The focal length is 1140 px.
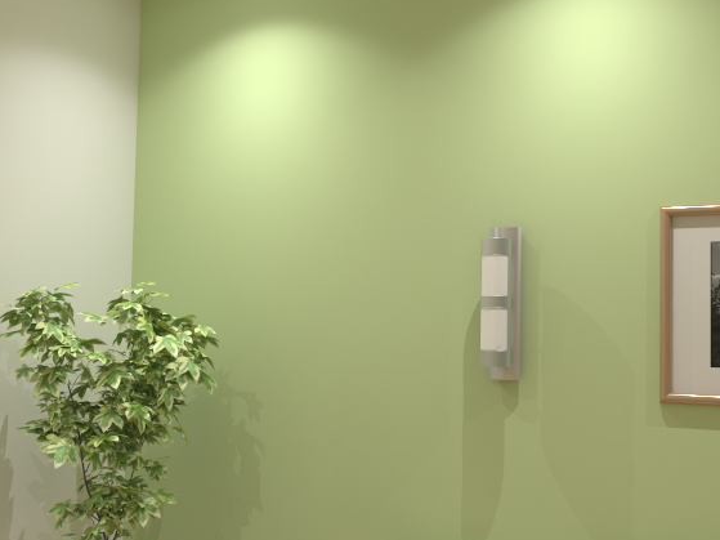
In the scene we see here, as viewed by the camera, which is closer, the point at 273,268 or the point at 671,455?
the point at 671,455

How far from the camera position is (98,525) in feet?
15.0

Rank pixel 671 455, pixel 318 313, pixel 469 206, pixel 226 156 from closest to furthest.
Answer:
pixel 671 455 → pixel 469 206 → pixel 318 313 → pixel 226 156

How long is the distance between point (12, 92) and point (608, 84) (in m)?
2.45

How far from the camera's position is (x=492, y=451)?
173 inches

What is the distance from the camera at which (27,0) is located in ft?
15.9

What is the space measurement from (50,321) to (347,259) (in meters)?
1.23

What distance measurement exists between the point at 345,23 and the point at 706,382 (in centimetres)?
209

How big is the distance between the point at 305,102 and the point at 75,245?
4.00 ft

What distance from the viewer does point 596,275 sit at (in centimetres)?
422

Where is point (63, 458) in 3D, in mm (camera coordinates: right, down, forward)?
(-1145, 726, 4389)

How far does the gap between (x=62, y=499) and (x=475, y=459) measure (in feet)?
6.13

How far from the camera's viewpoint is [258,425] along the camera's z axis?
4.96 metres

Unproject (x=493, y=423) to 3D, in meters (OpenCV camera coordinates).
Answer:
(0.51, 0.59, 4.39)

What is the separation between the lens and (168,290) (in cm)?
527

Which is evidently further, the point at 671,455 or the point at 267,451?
the point at 267,451

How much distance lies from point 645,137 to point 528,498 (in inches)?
55.1

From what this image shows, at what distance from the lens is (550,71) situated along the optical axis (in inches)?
172

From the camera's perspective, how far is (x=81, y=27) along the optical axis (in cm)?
513

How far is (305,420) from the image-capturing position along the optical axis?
15.9ft

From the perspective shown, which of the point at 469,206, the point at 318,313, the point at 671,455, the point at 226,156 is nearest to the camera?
the point at 671,455

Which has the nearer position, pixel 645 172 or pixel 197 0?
pixel 645 172

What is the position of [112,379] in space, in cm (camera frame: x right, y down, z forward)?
(-97, 43, 445)
